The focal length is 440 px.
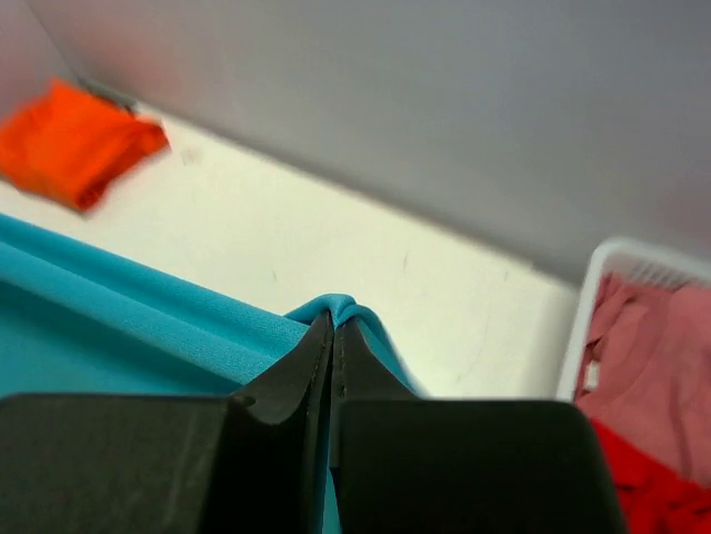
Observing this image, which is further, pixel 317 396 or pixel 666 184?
pixel 666 184

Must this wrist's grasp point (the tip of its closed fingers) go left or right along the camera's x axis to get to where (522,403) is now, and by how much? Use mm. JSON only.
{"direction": "right", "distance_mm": 19}

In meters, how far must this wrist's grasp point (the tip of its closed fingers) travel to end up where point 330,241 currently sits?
0.451

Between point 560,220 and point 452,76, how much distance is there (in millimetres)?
214

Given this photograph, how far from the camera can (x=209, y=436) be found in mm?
32

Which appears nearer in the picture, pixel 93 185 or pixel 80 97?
pixel 93 185

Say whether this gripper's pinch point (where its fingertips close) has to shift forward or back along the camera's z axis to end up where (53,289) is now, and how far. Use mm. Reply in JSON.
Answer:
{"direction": "forward", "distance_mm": 36}

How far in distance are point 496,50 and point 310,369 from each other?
39.5 centimetres

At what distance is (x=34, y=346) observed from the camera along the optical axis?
0.689ft

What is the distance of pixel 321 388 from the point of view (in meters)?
0.086

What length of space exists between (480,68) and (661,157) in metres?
0.186

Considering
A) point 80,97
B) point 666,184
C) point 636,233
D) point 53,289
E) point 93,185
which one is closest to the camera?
point 53,289

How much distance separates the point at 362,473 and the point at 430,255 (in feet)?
1.851

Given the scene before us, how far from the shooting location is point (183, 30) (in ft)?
1.818

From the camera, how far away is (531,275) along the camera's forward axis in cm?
56.9

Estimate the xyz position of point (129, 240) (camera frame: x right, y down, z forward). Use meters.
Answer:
(-0.313, -0.045, 0.598)

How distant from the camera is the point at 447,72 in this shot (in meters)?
0.430

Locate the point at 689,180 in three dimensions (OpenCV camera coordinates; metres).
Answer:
(0.311, -0.087, 0.401)

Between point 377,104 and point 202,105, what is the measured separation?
0.314 meters

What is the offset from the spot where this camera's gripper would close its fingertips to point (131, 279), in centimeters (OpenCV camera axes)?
(-9.0, -1.4, 3.7)

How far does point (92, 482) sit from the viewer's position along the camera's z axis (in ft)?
0.098

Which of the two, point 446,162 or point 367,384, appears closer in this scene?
point 367,384

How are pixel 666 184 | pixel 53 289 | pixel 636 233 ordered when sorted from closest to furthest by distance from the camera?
pixel 53 289
pixel 666 184
pixel 636 233

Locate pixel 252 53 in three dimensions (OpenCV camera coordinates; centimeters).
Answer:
(-12.7, -27.0, 53.1)

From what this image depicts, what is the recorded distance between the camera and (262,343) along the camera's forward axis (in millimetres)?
155

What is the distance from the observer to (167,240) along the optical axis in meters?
0.597

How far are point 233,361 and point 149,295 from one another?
0.193 ft
